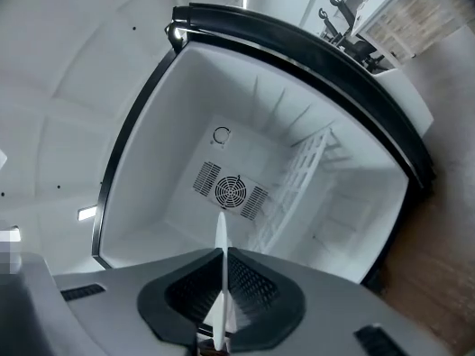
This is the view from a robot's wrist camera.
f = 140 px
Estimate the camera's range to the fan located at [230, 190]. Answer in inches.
14.2

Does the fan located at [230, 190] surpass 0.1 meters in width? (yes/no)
No

